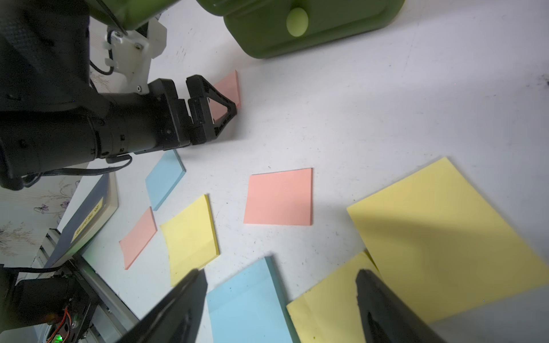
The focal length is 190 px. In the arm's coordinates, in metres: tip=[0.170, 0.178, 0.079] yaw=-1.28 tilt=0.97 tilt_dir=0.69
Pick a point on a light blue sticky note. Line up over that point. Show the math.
Light blue sticky note: pixel (246, 303)
Where the gripper would land: (323, 271)
Gap right in the picture ≈ -0.068 m
Gap up in the picture ≈ -0.026 m
Picture right, in the arm's axes = (cos(yaw), sin(yaw)) = (cos(-1.28), sin(-1.28)) = (0.287, -0.958)
Picture up, in the arm's axes = (-sin(yaw), cos(yaw)) = (0.958, 0.287)
Move = gap right · picture right + gap up · picture up = -0.068 · (0.287, -0.958) + (-0.026) · (0.958, 0.287) = (-0.044, 0.058) m
Goal = tip + move = (0.170, 0.178) + (-0.044, 0.058) = (0.126, 0.236) m
Distance to move = √((-0.044)² + 0.058²) = 0.073 m
Lined up already (within 0.02 m)? 0.073 ≥ 0.02, so no
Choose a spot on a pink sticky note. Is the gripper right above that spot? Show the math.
Pink sticky note: pixel (279, 203)
Where the gripper would land: (323, 271)
Gap right in the picture ≈ -0.040 m
Gap up in the picture ≈ 0.057 m
Picture right, in the arm's axes = (cos(yaw), sin(yaw)) = (cos(-1.28), sin(-1.28)) = (0.287, -0.958)
Picture up, in the arm's axes = (-sin(yaw), cos(yaw)) = (0.958, 0.287)
Move = gap right · picture right + gap up · picture up = -0.040 · (0.287, -0.958) + 0.057 · (0.958, 0.287) = (0.043, 0.055) m
Goal = tip + move = (0.170, 0.178) + (0.043, 0.055) = (0.213, 0.233) m
Distance to move = √(0.043² + 0.055²) = 0.070 m
Lined up (within 0.02 m)? 0.070 ≥ 0.02, so no
